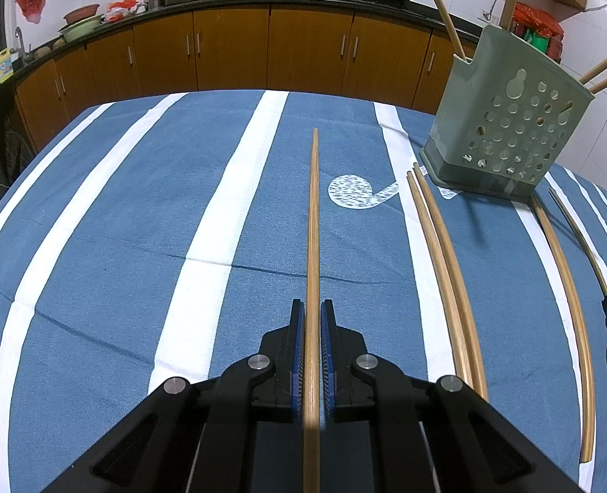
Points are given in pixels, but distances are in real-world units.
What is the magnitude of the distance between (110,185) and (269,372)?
20.1 cm

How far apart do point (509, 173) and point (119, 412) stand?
328 mm

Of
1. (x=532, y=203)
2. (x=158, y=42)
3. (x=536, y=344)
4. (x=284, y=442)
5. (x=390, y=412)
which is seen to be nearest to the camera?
(x=390, y=412)

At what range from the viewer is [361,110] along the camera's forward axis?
284 mm

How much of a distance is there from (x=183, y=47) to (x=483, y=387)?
157.2 cm

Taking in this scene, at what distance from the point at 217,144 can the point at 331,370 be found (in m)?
0.208

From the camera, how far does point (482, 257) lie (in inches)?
6.45

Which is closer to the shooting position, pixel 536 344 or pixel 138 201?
pixel 536 344

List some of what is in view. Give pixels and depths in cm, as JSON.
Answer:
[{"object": "long wooden chopstick", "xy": [312, 237], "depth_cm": 15.9}, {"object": "holder stand wooden cabinets", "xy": [232, 55], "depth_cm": 106.6}, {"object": "blue-and-white striped tablecloth", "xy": [135, 218], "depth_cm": 16.1}, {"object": "green perforated utensil holder", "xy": [506, 130], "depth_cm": 15.7}]

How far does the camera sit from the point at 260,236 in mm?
161

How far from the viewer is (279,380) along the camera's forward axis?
71 millimetres

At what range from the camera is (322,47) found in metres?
1.034

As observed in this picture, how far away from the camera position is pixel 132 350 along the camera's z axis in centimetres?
11.0

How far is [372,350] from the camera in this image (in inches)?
4.84

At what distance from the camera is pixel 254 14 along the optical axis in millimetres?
899

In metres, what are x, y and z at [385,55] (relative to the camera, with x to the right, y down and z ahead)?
(0.389, -0.914, 1.033)

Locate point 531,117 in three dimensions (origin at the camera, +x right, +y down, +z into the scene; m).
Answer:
(0.180, -0.102, 0.141)

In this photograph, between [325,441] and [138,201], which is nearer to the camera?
[325,441]
